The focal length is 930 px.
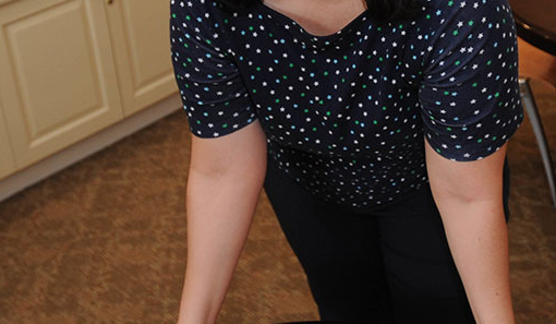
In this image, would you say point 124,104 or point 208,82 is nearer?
point 208,82

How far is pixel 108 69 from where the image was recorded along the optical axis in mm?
3206

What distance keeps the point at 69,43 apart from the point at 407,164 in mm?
1874

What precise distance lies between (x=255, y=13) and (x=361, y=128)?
23 cm

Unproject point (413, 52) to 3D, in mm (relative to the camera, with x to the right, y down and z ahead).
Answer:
(185, -149, 1253)

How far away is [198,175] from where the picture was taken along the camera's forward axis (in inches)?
56.0

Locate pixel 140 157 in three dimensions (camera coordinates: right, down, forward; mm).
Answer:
(-478, -17, 3296)

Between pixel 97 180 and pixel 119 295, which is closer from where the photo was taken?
pixel 119 295

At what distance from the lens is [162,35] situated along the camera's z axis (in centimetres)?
333

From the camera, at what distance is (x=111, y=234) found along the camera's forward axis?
2920 millimetres

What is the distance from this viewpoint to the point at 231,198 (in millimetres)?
1427

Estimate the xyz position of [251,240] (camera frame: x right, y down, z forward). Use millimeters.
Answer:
(-78, 235, 2819)

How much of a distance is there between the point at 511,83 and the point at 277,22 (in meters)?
0.34

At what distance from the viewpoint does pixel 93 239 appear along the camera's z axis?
2.91m

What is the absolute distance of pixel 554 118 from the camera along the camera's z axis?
10.8 feet

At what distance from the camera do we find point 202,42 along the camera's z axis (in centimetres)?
133

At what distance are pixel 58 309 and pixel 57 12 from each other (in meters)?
0.95

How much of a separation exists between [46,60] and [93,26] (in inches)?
7.7

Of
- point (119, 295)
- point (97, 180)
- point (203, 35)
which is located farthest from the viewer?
point (97, 180)

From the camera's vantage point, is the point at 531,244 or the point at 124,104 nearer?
the point at 531,244

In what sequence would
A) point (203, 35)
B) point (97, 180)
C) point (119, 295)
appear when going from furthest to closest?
point (97, 180), point (119, 295), point (203, 35)

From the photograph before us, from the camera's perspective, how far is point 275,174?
1.62 m

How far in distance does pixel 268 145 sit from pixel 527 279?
1.23 m
